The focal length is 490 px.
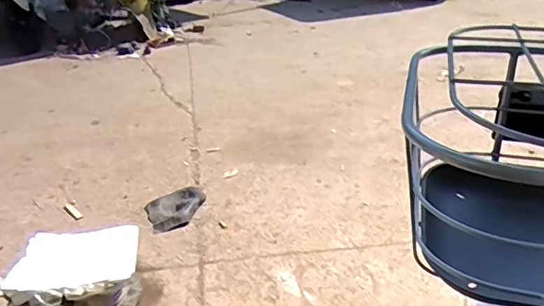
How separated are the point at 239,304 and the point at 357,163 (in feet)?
1.959

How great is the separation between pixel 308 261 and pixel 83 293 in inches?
18.81

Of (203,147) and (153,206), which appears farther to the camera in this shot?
(203,147)

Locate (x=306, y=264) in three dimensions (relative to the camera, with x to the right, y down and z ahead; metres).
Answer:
(0.078, 0.252, 1.103)

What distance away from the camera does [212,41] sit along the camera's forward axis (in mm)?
2700

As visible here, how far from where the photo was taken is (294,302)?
100.1cm

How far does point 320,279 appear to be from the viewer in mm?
1057

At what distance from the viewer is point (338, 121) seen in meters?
1.665

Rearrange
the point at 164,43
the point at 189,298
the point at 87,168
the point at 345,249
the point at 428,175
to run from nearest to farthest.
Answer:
the point at 428,175
the point at 189,298
the point at 345,249
the point at 87,168
the point at 164,43

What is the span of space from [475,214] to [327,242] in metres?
0.716

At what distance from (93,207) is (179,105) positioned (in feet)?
2.241

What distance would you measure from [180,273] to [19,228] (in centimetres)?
58.6

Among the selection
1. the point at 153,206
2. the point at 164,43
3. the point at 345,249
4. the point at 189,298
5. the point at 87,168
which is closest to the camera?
the point at 189,298

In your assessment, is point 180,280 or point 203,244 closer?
point 180,280

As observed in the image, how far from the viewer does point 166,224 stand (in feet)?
4.130

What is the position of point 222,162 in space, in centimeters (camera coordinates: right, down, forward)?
(-15.8, 3.0, 156.0)

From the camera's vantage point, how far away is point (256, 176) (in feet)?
4.851

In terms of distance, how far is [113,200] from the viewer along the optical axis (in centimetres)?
138.6

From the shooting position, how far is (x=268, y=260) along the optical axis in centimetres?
112.4

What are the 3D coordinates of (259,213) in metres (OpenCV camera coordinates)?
(-0.034, 0.158, 1.277)

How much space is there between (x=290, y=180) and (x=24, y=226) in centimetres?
76.8

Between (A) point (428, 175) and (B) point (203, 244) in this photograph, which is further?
(B) point (203, 244)

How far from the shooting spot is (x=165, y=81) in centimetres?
217.3
